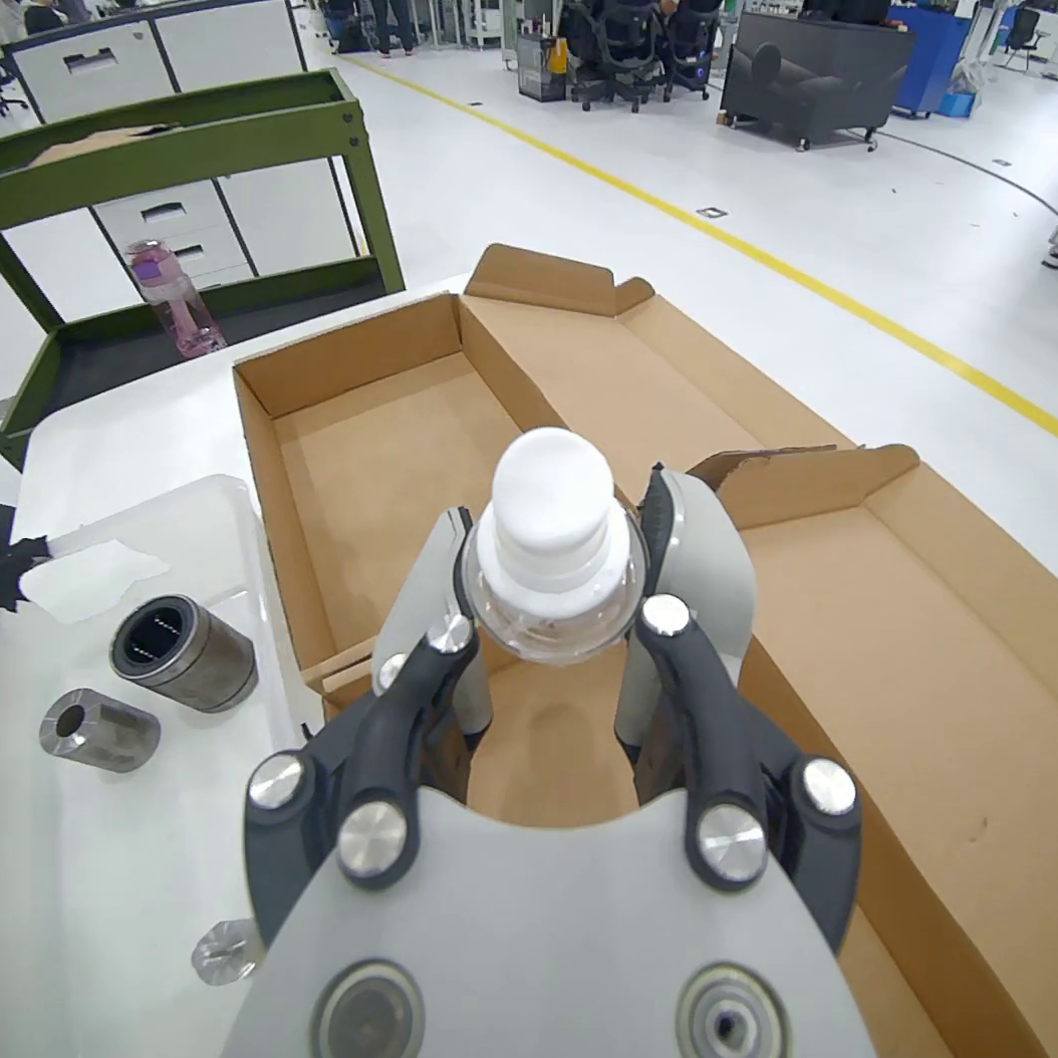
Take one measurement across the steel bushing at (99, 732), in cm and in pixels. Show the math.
Physical size ≈ 4.0 cm
Endpoints: (90, 765), (110, 698)
Size in pixels = √((110 − 90)² + (765 − 698)²) = 70 px
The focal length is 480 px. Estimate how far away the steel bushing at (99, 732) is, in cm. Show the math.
Depth = focal length × physical size / size in pixels = 480 × 4.0 / 70 = 27.4 cm
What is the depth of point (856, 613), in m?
0.289
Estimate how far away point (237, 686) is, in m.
0.298
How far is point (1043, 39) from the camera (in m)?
4.773
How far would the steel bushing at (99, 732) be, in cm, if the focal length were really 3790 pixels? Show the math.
Depth = focal length × physical size / size in pixels = 3790 × 4.0 / 70 = 216.6 cm
